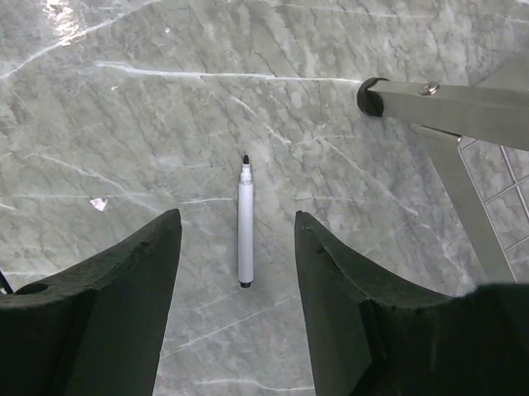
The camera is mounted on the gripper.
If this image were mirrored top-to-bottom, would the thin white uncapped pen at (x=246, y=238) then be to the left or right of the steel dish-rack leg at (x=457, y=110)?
left
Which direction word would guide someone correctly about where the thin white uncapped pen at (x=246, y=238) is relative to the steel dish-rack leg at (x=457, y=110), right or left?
left
